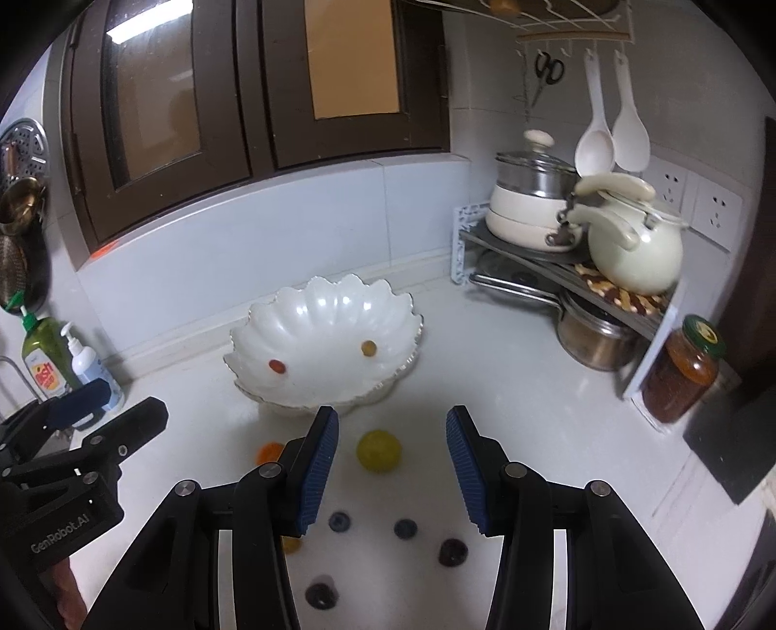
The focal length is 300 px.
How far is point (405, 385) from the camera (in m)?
0.408
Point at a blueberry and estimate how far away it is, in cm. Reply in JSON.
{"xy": [454, 552], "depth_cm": 21.5}
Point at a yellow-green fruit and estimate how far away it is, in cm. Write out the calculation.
Location: (378, 451)
Edges: (356, 451), (401, 451)
Size in pixels = 401 - 356 = 45 px
True size: about 4.7 cm
Distance = focal length * true size / size in pixels = 300 * 4.7 / 45 = 31.3 cm
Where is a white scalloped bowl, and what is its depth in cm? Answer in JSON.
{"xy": [314, 329], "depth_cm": 50.1}
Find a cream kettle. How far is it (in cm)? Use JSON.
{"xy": [634, 235], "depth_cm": 23.6}
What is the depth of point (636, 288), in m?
0.305
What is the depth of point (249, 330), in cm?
43.8
